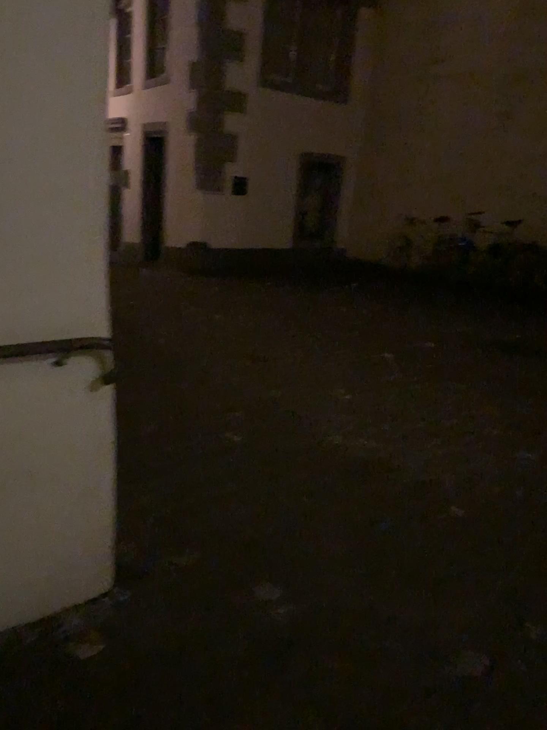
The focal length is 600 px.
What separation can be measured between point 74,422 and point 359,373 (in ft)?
9.87

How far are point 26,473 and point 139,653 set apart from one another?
609 mm

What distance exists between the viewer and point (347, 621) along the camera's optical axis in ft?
6.22

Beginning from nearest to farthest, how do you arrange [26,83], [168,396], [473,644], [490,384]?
[26,83], [473,644], [168,396], [490,384]

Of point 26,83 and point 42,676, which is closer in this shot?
point 26,83

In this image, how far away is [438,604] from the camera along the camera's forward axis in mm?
2002

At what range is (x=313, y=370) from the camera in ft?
14.7

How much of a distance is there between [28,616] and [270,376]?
261 centimetres

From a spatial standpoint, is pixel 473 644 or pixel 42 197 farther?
pixel 473 644

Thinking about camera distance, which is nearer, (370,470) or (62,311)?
(62,311)

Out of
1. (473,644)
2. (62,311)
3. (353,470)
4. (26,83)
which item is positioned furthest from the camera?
(353,470)

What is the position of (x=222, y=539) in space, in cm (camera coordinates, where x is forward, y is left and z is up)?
(228, 19, -68)

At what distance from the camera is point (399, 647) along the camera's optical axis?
1.81m

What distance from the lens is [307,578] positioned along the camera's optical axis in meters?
2.09

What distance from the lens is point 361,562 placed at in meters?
2.21

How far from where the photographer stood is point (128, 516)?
235cm

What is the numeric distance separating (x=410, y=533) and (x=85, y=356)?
1.47 metres

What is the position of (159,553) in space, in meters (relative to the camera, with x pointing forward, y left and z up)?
(2.16, 0.40, -0.70)

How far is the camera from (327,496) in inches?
105

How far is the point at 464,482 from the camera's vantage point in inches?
115

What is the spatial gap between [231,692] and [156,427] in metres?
1.72

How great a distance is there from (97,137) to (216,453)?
1.77 metres

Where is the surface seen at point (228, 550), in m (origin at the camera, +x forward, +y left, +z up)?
(2.21, 0.16, -0.71)
